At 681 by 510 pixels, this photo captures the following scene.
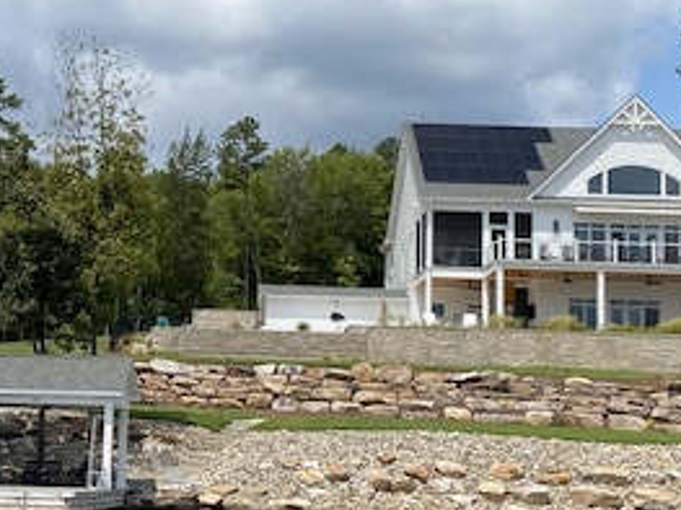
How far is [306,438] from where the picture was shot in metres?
37.6

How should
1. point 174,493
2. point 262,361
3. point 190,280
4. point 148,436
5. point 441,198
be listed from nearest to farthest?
point 174,493
point 148,436
point 262,361
point 441,198
point 190,280

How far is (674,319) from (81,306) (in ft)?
78.7

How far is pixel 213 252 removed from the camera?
76675 millimetres

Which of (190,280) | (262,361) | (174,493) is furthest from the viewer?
(190,280)

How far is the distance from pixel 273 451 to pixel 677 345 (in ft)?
62.7

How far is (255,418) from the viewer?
41.9 metres

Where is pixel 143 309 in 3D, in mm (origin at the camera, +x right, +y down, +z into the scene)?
(-10292, 2848, 69958)

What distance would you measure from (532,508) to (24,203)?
67.7 feet

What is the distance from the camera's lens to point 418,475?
34.4m

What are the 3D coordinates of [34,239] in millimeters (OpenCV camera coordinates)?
(-10005, -512, 43519)

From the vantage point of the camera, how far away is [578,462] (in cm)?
3604

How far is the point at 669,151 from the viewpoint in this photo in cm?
5965

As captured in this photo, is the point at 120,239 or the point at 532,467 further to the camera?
the point at 120,239

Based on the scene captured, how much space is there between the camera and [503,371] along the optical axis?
155 feet

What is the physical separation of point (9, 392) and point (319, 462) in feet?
27.4

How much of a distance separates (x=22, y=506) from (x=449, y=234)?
32.3 metres

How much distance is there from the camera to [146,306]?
71.4 m

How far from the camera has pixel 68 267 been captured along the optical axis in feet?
145

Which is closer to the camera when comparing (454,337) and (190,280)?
(454,337)

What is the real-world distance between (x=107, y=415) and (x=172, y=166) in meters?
46.4

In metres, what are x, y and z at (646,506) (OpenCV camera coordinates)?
(7.17, 5.95, 32.74)

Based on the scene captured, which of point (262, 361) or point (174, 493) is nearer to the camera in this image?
point (174, 493)
